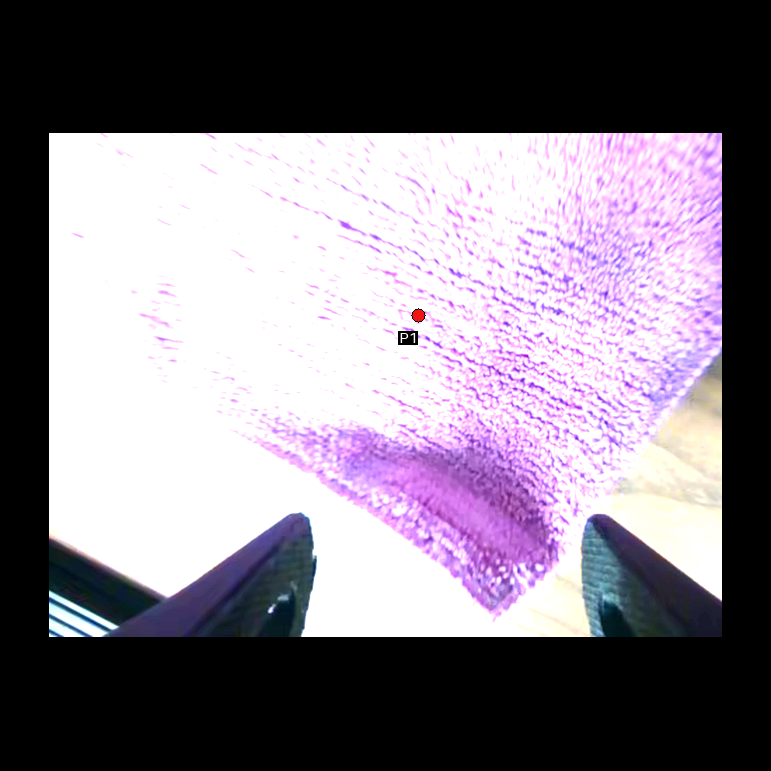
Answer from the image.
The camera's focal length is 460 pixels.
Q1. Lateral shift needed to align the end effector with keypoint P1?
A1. Left: 0.006 m

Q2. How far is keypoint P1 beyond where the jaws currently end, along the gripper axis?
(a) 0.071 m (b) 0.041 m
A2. b

